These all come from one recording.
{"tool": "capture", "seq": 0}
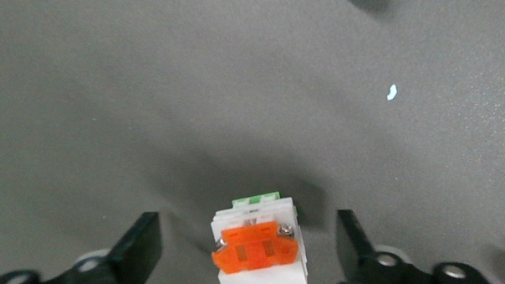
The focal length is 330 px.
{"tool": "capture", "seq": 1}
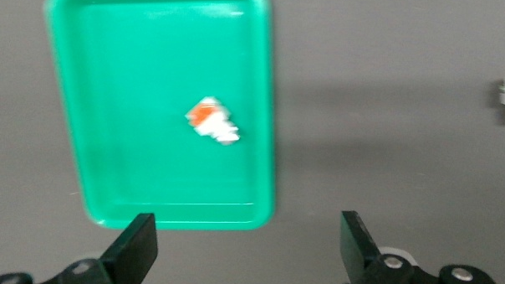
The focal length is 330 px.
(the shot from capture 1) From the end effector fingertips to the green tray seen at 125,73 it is 34.1 centimeters.
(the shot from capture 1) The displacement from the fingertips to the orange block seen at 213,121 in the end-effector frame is 6.2 centimeters left, 2.9 centimeters up and 25.0 centimeters forward.
